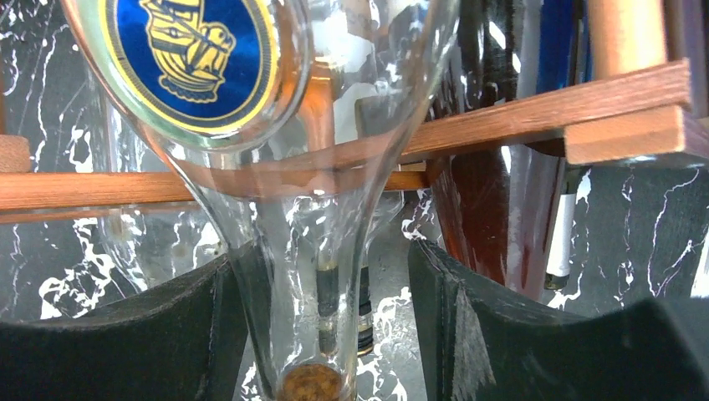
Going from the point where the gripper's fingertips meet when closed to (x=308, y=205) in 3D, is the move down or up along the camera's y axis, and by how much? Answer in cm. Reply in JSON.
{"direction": "up", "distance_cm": 1.7}

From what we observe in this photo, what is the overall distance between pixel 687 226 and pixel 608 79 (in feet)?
1.063

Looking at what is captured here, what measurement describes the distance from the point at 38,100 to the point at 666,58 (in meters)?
0.415

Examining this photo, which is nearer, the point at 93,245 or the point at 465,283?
the point at 465,283

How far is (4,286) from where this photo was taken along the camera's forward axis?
1.017ft

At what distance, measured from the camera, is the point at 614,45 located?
0.254ft

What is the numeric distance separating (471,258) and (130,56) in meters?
0.145

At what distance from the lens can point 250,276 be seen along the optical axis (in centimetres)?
9.6

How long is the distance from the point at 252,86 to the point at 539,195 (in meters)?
0.132

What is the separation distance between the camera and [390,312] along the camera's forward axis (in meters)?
0.306

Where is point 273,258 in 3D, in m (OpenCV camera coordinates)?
(-0.020, 0.014, 0.091)

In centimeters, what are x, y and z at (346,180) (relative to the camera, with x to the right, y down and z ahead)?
(-0.2, -0.5, 8.1)

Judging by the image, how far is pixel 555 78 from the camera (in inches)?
5.35

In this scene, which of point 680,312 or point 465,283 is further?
point 465,283

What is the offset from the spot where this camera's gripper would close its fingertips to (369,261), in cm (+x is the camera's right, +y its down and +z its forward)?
(2.0, 3.1, 15.7)

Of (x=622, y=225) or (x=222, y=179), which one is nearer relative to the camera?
(x=222, y=179)

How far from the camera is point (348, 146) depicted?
7.6 cm

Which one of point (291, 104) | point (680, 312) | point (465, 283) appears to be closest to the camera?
point (680, 312)

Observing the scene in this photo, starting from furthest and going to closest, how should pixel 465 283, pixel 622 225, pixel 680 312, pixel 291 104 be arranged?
1. pixel 622 225
2. pixel 465 283
3. pixel 291 104
4. pixel 680 312

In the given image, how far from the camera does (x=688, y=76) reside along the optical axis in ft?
0.222

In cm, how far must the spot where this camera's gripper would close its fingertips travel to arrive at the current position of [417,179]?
5.5

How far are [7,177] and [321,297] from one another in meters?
0.078

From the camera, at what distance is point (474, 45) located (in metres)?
0.138

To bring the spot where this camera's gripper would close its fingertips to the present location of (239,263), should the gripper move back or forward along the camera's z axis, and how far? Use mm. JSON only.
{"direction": "back", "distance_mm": 54}

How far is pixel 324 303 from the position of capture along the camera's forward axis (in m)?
0.102

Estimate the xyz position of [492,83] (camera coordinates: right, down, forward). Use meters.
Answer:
(0.053, -0.047, 0.139)

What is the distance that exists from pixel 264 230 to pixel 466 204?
0.100m
